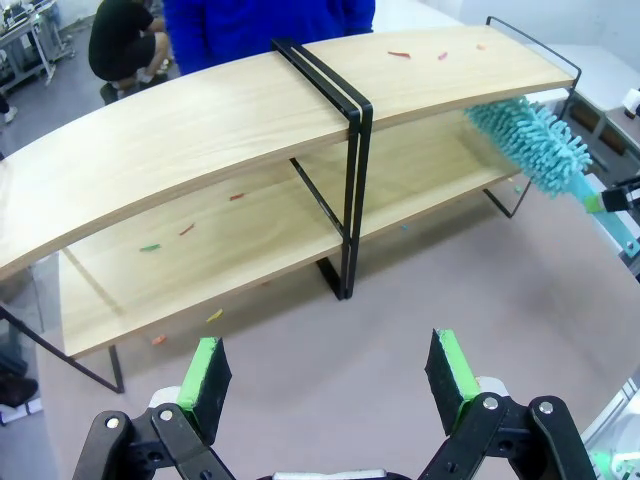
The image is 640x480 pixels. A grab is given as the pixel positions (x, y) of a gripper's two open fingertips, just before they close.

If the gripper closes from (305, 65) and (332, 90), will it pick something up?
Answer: No

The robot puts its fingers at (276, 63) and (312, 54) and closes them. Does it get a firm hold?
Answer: No

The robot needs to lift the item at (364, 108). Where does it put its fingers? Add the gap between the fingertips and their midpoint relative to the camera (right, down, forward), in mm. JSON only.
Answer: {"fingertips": [[288, 86], [347, 70]], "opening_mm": 74, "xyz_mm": [-1, -182, 367]}

